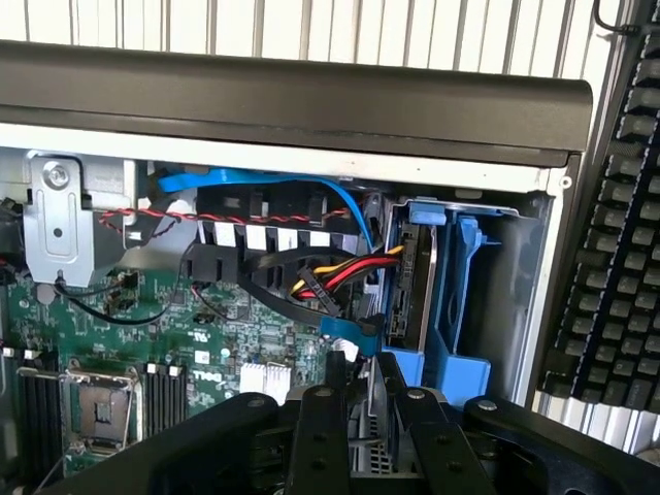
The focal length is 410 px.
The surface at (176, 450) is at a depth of 7.9 cm.
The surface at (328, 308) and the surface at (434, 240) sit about 7.2 cm from each other.
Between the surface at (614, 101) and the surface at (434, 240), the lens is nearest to the surface at (434, 240).
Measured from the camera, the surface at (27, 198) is 26.9 cm away.
